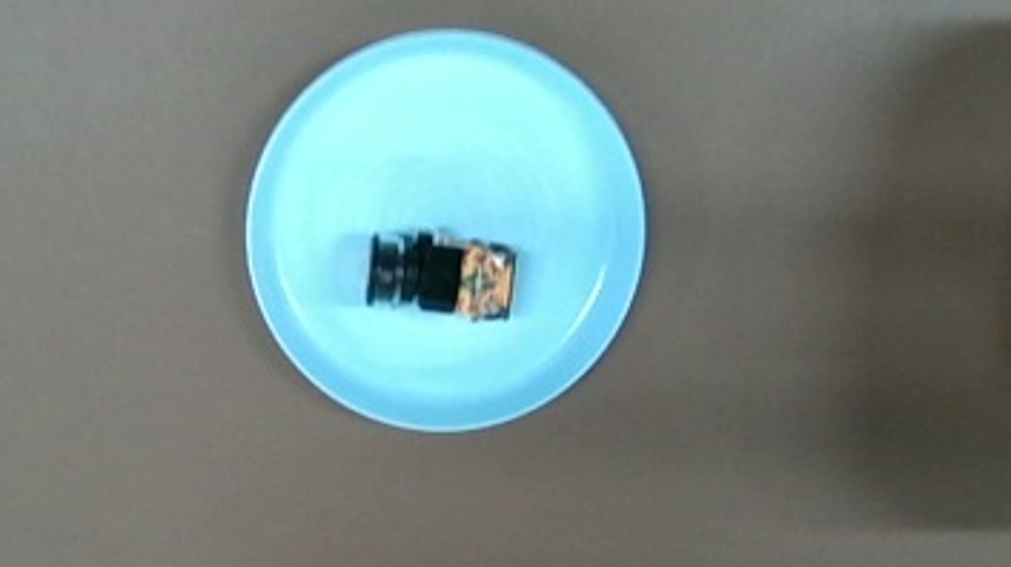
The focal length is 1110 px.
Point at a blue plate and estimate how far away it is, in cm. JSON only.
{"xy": [462, 136], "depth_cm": 52.2}
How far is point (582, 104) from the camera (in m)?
0.51
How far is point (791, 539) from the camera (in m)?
0.58
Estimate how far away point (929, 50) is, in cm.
52.9
